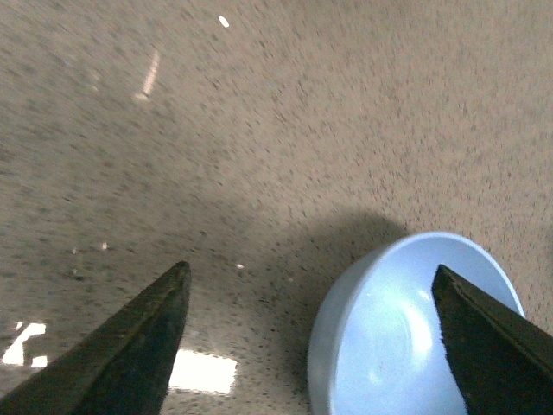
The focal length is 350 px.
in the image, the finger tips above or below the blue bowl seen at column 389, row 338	above
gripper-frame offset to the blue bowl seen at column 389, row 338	right: 63 mm, down: 114 mm and forward: 72 mm
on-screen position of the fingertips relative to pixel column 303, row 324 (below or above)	above
